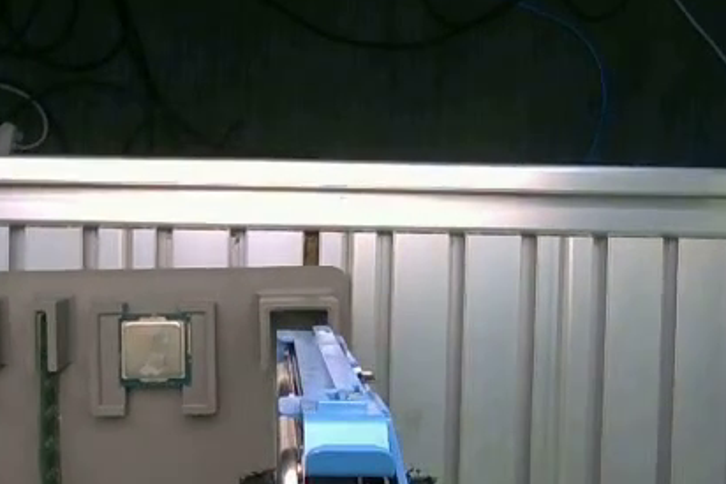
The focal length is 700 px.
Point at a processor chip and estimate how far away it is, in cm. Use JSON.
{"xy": [155, 342], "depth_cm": 35.7}
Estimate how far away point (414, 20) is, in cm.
118.0
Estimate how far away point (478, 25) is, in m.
1.18
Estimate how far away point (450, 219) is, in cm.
38.0
